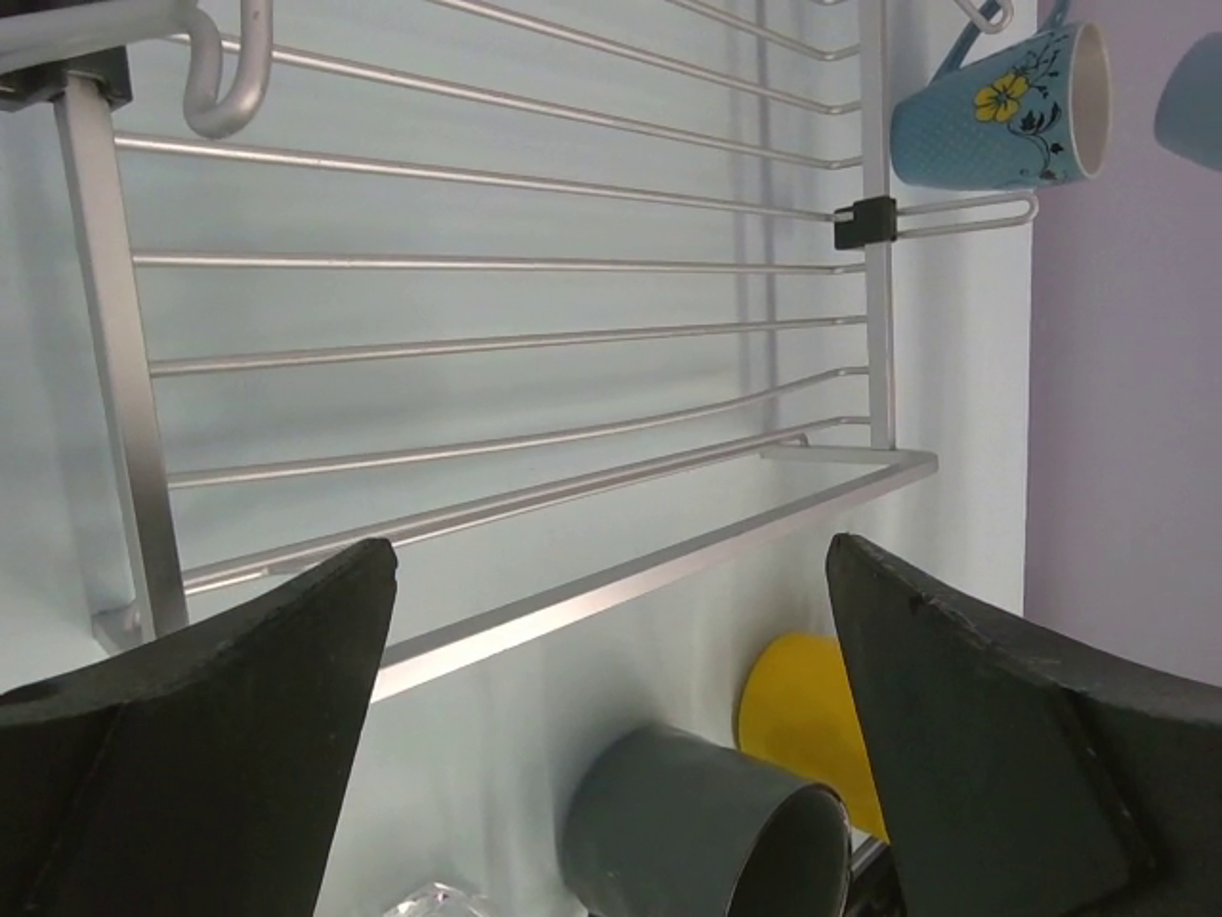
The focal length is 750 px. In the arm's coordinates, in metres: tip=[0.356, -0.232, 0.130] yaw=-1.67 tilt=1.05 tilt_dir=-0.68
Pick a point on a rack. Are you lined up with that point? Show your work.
Rack: at (417, 660)
Spot straight below the gripper: (347, 503)
Error right in the picture ≈ -0.026 m (measured in the arm's xy plane; from this camera angle, the point appears right of the landing spot)
Error up in the picture ≈ -0.024 m
Picture right, in the arm's axes = (cos(yaw), sin(yaw)) = (cos(-1.67), sin(-1.67)) = (-0.099, -0.995)
Picture up, in the arm's axes = (-sin(yaw), cos(yaw)) = (0.995, -0.099)
Move = error right * picture right + error up * picture up = -0.026 * (-0.099, -0.995) + (-0.024) * (0.995, -0.099) = (-0.021, 0.028) m
Target = tip + move = (0.356, -0.232) + (-0.021, 0.028) = (0.335, -0.204) m
Distance to move = sqrt((-0.021)^2 + 0.028^2) = 0.035 m
Lined up (within 0.02 m)? 0.035 >= 0.02, so no
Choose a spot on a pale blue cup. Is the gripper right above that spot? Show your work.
Pale blue cup: at (1016, 119)
Spot straight below the gripper: (347, 503)
Error right in the picture ≈ 0.342 m
Error up in the picture ≈ 0.187 m
Picture right, in the arm's axes = (cos(yaw), sin(yaw)) = (cos(-1.67), sin(-1.67)) = (-0.099, -0.995)
Picture up, in the arm's axes = (-sin(yaw), cos(yaw)) = (0.995, -0.099)
Move = error right * picture right + error up * picture up = 0.342 * (-0.099, -0.995) + 0.187 * (0.995, -0.099) = (0.152, -0.359) m
Target = tip + move = (0.356, -0.232) + (0.152, -0.359) = (0.508, -0.591) m
Distance to move = sqrt(0.152^2 + (-0.359)^2) = 0.390 m
Lined up (within 0.02 m)? 0.390 >= 0.02, so no
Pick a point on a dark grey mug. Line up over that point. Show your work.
Dark grey mug: at (684, 826)
Spot straight below the gripper: (347, 503)
Error right in the picture ≈ 0.099 m
Error up in the picture ≈ -0.123 m
Picture right, in the arm's axes = (cos(yaw), sin(yaw)) = (cos(-1.67), sin(-1.67)) = (-0.099, -0.995)
Picture up, in the arm's axes = (-sin(yaw), cos(yaw)) = (0.995, -0.099)
Move = error right * picture right + error up * picture up = 0.099 * (-0.099, -0.995) + (-0.123) * (0.995, -0.099) = (-0.132, -0.086) m
Target = tip + move = (0.356, -0.232) + (-0.132, -0.086) = (0.224, -0.318) m
Distance to move = sqrt((-0.132)^2 + (-0.086)^2) = 0.158 m
Already lined up (within 0.02 m)? 0.158 >= 0.02, so no
